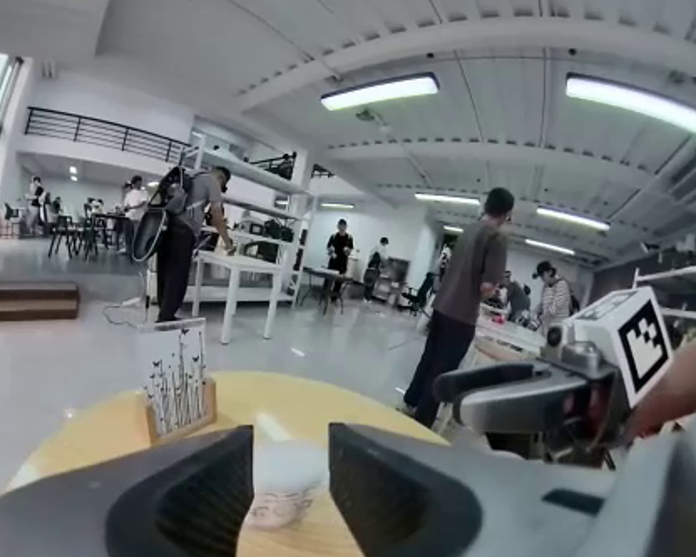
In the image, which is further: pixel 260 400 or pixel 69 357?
pixel 69 357

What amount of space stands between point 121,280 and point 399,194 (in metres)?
5.229

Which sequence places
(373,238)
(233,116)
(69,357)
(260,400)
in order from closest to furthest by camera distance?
(260,400) < (69,357) < (233,116) < (373,238)

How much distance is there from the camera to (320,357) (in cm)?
240.3

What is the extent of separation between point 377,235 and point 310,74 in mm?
3556

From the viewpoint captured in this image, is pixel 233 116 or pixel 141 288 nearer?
pixel 141 288

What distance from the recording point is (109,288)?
207.8 cm

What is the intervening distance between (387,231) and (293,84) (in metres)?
3.540

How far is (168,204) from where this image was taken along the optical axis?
1.587 meters

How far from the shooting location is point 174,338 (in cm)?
23.6

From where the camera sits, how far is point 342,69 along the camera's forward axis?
81.12 inches

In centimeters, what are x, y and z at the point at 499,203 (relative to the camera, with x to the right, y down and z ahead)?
(93.8, -46.3, 149.9)

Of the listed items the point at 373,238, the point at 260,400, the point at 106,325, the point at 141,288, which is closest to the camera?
the point at 260,400

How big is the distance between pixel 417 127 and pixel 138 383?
4.098 metres

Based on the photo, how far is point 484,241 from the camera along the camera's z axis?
1476 millimetres

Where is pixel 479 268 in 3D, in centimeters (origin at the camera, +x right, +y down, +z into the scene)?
(78.2, -6.7, 149.3)

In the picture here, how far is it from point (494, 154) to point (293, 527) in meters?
4.068

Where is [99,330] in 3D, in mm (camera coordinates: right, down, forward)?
(-2078, 413, 1455)

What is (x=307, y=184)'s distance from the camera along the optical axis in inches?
170.63

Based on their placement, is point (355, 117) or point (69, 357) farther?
point (355, 117)

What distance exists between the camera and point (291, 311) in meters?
3.671

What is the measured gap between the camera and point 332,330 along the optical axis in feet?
10.874

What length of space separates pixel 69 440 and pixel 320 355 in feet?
7.764
